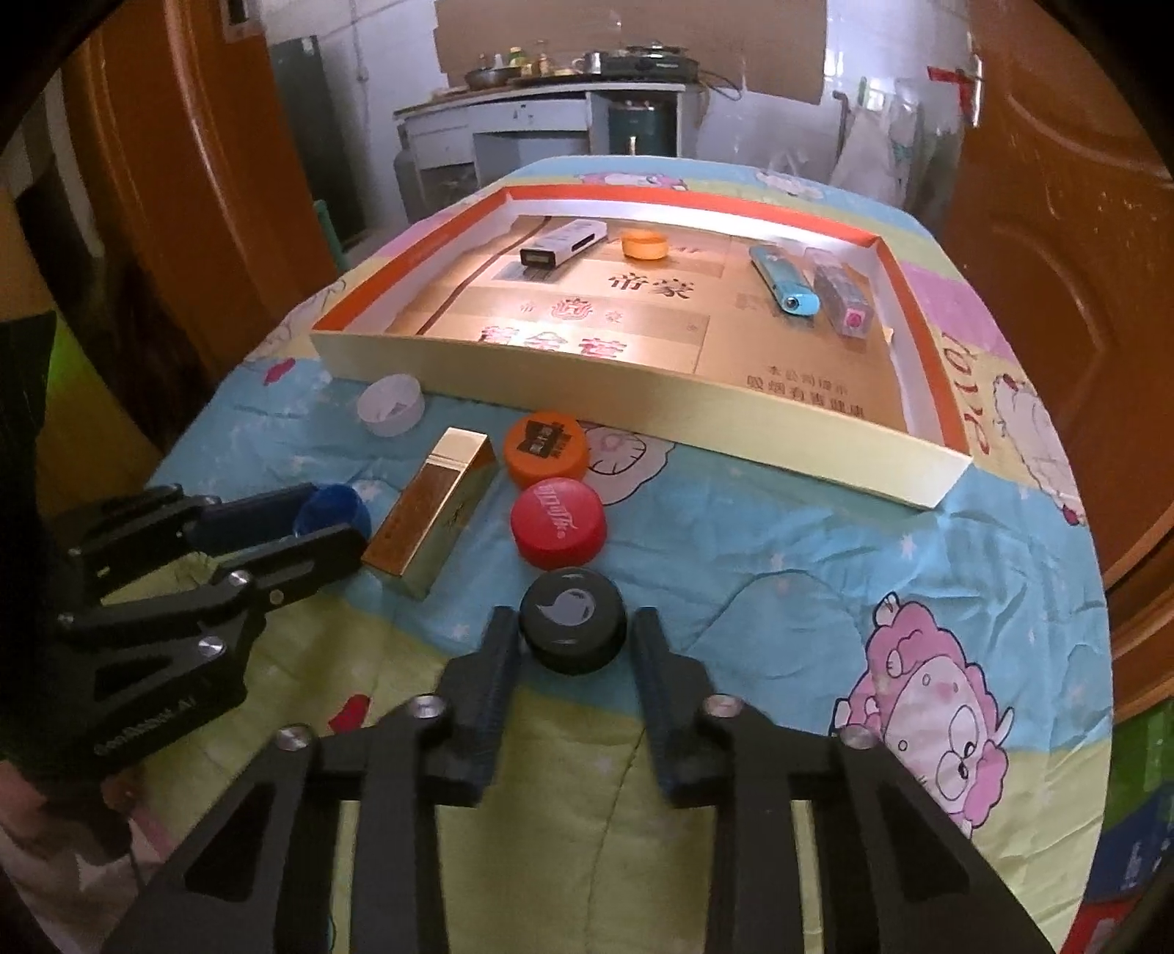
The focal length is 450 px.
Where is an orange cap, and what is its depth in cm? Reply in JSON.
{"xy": [548, 442], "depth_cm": 15.7}
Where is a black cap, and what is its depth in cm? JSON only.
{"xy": [572, 610], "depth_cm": 12.0}
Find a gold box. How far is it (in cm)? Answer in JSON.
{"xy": [409, 548], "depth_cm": 13.3}
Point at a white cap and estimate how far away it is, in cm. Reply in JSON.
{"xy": [393, 402], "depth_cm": 18.6}
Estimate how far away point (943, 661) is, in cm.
10.7
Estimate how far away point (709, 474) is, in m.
0.156
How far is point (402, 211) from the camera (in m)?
2.174
